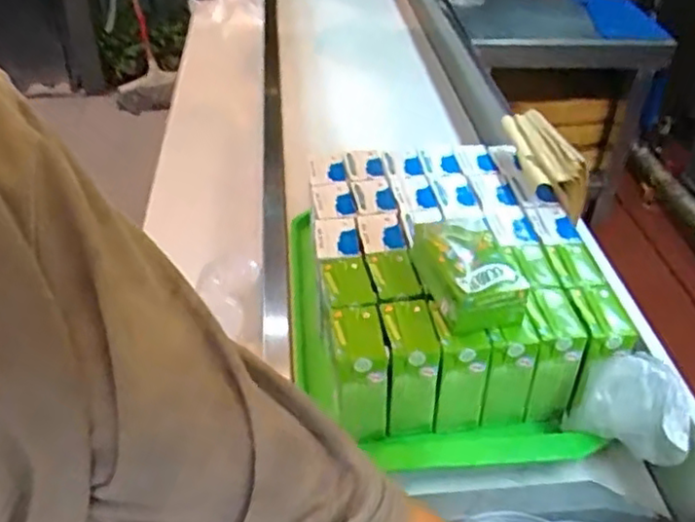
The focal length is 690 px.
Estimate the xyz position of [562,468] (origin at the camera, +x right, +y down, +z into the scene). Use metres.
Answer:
(0.175, 0.169, 0.564)

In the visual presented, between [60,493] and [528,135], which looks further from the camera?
[528,135]

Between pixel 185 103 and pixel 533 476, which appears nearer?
pixel 533 476

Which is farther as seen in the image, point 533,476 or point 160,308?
point 533,476

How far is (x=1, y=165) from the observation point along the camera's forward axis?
214 millimetres

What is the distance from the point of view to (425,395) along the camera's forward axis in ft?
1.861

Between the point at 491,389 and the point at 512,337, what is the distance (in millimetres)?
46

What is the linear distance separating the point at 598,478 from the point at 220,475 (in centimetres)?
40.6

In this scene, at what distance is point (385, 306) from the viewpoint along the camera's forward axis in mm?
593

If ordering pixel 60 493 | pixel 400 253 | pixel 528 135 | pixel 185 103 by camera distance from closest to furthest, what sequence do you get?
1. pixel 60 493
2. pixel 400 253
3. pixel 528 135
4. pixel 185 103

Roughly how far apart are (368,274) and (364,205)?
122 millimetres

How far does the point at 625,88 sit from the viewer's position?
126.7cm

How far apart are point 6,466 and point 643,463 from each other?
49.2 cm

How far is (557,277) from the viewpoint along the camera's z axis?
2.063 ft

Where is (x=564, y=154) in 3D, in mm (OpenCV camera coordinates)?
(220, -108, 704)

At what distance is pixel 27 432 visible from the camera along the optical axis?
229mm

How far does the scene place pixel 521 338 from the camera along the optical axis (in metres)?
0.570

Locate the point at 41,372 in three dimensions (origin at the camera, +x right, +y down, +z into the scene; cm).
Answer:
(-9.9, 3.6, 22.5)

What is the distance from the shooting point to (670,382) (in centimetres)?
53.9

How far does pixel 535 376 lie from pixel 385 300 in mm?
143

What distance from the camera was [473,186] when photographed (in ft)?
2.469

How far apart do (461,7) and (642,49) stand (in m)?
0.653

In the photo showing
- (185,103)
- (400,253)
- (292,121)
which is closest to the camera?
(400,253)
